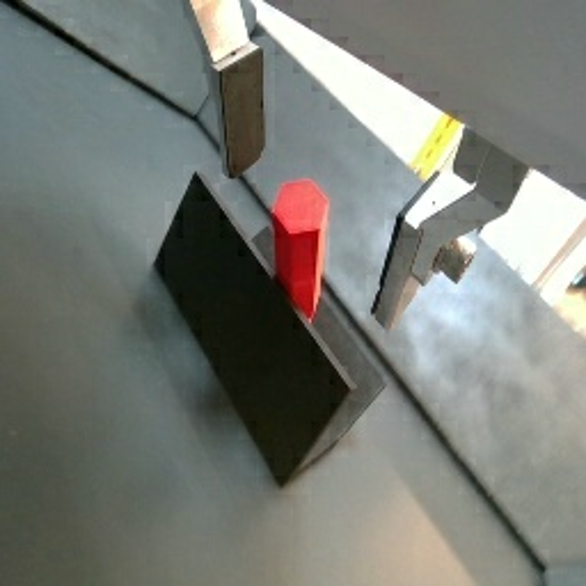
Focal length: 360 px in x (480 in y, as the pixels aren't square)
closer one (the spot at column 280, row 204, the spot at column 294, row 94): the spot at column 280, row 204
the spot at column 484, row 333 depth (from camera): 15.2 inches
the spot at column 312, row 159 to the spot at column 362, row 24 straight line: 17.0 inches
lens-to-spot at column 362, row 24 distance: 2.7 inches
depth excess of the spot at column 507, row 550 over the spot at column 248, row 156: 4.7 inches
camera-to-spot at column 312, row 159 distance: 19.2 inches
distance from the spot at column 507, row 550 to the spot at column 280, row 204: 11.3 inches
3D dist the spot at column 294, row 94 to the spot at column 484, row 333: 14.4 inches
